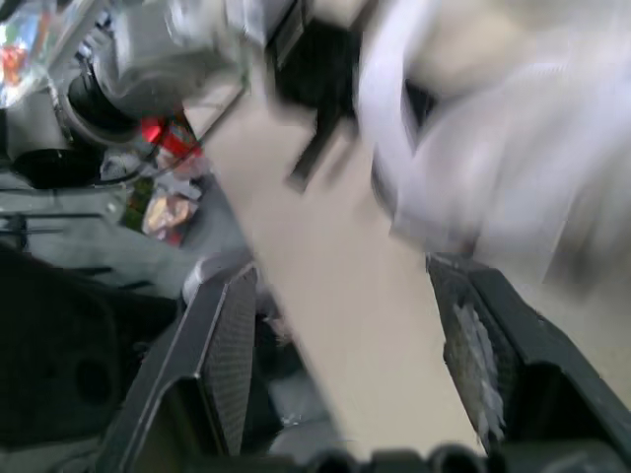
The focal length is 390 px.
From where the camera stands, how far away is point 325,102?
0.616ft

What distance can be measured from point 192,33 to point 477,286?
20.5 cm

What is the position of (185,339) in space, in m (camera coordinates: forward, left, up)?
(0.066, 0.023, -0.017)

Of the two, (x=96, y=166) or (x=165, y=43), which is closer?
(x=165, y=43)

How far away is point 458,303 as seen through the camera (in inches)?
3.18

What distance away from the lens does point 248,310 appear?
3.56 inches

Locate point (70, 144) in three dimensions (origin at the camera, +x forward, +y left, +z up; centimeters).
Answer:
(28.8, 18.6, 7.2)

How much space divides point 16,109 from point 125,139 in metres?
0.087

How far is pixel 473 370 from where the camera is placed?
7.4 centimetres

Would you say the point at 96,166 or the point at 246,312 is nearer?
the point at 246,312

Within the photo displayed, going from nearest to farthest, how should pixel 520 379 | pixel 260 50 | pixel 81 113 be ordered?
pixel 520 379 → pixel 260 50 → pixel 81 113

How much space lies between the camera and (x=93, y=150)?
29.3cm

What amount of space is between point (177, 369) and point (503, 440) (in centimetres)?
5.7

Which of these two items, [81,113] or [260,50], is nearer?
[260,50]

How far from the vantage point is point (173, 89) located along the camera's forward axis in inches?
9.67

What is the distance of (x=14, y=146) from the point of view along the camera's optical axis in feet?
0.933

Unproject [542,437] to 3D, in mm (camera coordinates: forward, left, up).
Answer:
(63, -37, -33)

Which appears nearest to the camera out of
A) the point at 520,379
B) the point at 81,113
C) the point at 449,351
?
the point at 520,379

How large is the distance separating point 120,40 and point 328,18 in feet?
0.444

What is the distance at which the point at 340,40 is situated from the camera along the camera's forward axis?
0.176 meters

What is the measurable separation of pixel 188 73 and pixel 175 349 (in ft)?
0.721

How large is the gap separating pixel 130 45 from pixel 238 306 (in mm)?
215

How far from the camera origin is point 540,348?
62mm
